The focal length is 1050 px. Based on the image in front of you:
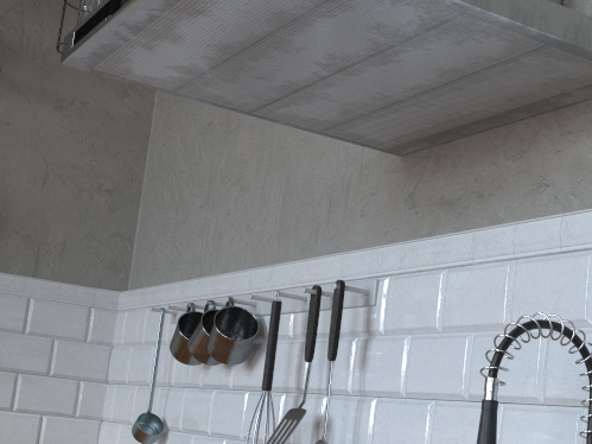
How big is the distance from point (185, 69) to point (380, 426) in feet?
2.46

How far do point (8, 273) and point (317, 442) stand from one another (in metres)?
1.66

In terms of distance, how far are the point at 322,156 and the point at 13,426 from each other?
144 centimetres

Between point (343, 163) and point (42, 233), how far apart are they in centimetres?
140

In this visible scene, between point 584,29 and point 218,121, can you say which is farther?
point 218,121

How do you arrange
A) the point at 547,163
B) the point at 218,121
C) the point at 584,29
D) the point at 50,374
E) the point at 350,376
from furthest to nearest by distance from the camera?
the point at 50,374 > the point at 218,121 > the point at 350,376 > the point at 547,163 > the point at 584,29

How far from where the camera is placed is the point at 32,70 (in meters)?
3.48

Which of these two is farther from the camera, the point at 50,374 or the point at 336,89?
the point at 50,374

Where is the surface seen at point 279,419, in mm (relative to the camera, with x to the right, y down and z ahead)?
(-37, 442, 2339)

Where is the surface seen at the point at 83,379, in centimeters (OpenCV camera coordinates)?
(-68, 50, 340)

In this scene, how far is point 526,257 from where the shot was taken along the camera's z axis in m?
1.70

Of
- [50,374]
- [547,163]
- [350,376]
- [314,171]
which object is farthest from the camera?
[50,374]

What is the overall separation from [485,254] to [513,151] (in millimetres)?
199

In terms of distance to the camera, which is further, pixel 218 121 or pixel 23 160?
pixel 23 160

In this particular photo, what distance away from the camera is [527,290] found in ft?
5.49

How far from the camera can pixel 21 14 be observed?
3487 millimetres

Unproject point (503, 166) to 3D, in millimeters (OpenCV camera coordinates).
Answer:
(371, -99, 1864)

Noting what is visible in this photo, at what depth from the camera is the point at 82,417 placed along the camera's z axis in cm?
338

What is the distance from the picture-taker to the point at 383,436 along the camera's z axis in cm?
195

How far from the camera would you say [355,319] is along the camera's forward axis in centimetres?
213

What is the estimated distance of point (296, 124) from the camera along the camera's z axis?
203 cm

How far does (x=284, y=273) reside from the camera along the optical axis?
245 cm

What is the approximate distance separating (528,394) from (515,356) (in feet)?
0.23
